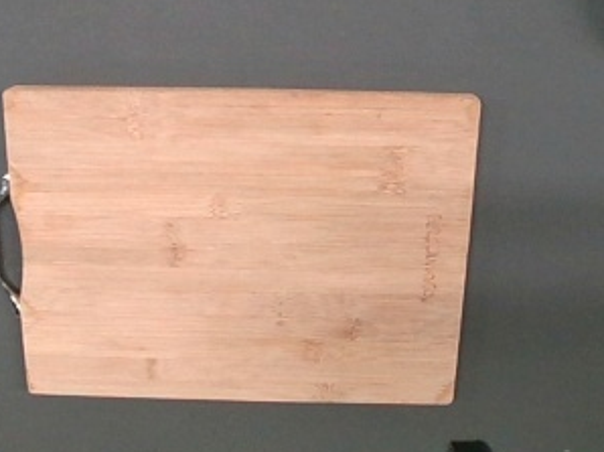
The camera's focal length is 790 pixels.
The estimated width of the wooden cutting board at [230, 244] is 324 mm.
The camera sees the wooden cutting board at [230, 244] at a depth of 570 mm.
